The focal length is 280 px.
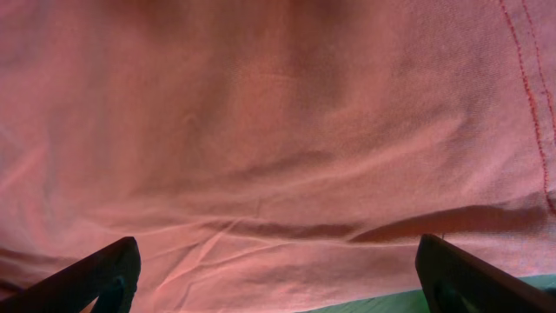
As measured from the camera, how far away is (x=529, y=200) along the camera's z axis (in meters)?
0.152

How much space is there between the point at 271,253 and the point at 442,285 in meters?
0.157

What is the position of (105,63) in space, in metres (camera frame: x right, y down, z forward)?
(-0.100, -0.054, 0.164)

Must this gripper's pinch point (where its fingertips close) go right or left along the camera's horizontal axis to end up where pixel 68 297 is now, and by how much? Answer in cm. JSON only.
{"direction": "left", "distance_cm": 5.0}

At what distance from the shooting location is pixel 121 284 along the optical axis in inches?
3.44

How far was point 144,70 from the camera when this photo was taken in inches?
6.34

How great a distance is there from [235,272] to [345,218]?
0.116 m

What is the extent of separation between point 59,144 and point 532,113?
0.292 metres

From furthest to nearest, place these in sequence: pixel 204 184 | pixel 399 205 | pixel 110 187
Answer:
pixel 110 187
pixel 204 184
pixel 399 205

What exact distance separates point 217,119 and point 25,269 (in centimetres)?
34.8

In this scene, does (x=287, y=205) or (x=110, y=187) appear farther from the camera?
(x=110, y=187)

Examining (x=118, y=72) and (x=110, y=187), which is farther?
(x=110, y=187)

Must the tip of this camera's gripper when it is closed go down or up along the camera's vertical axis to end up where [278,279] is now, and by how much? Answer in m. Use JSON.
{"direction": "down", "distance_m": 0.070}

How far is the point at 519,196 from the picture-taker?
15.2cm

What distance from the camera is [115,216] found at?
0.790 ft

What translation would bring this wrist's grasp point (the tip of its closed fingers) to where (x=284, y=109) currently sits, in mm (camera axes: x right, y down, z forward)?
(5, -60, 61)

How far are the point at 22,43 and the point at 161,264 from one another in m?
0.201

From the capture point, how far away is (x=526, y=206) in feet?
0.507

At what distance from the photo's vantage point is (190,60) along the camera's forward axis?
0.499ft

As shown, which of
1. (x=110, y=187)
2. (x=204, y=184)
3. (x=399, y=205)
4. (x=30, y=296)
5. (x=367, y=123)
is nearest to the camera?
(x=30, y=296)

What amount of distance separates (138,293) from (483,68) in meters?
0.357

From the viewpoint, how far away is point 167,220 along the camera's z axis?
22.7cm

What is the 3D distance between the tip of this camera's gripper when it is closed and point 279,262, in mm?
139

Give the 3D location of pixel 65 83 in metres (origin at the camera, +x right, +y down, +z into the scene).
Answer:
(-0.134, -0.046, 0.178)

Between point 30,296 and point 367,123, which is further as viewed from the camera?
point 367,123

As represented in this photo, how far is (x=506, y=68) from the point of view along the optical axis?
122 millimetres

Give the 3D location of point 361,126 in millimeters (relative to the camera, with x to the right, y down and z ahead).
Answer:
(46, -15, 151)
